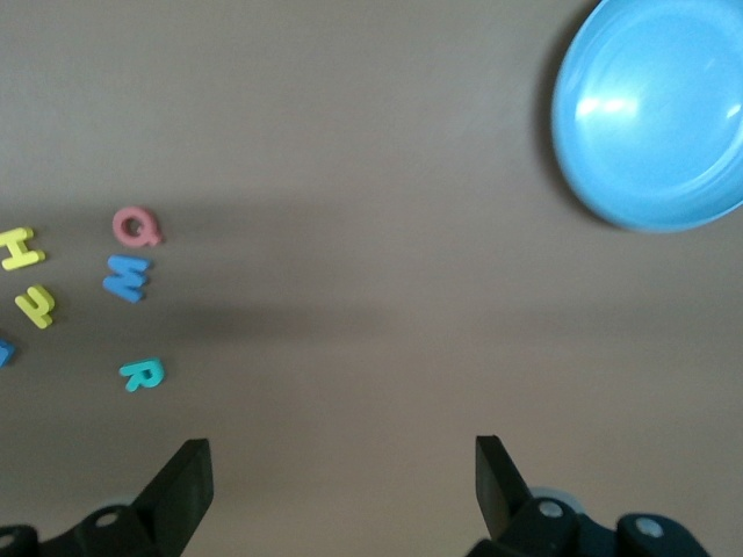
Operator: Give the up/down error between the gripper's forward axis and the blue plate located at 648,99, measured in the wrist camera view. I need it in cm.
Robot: 18.1 cm up
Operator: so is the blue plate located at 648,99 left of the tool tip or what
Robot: nope
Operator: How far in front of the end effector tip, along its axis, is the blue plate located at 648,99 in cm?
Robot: 21.1 cm
